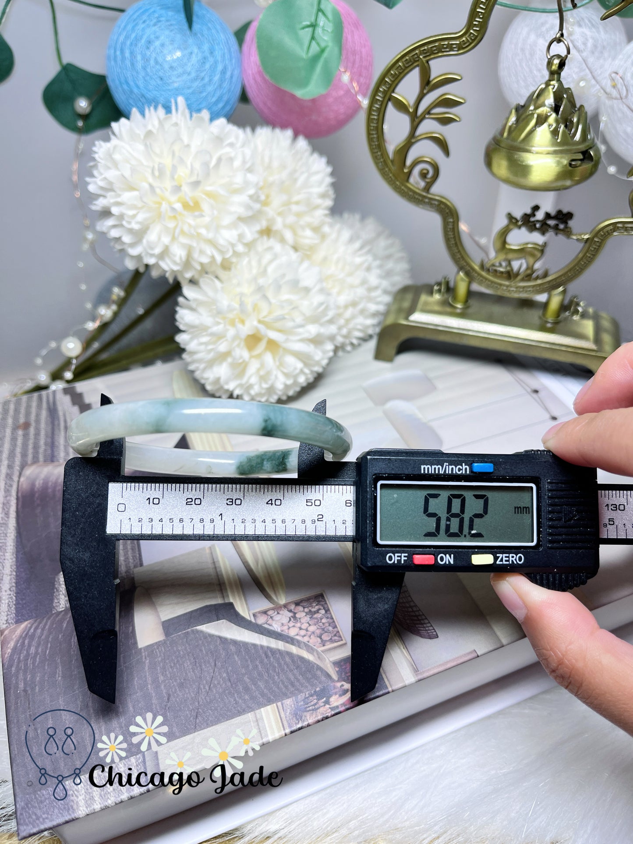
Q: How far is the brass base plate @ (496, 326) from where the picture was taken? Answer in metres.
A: The depth is 0.33 metres.
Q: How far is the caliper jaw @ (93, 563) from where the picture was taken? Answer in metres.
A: The depth is 0.24 metres.
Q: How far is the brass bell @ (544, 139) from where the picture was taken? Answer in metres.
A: The depth is 0.28 metres.
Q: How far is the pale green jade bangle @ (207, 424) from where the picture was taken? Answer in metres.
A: The depth is 0.21 metres.
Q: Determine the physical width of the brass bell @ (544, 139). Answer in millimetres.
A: About 44 millimetres, judging by the image.
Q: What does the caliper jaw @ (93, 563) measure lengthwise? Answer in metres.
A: Probably 0.08 metres.
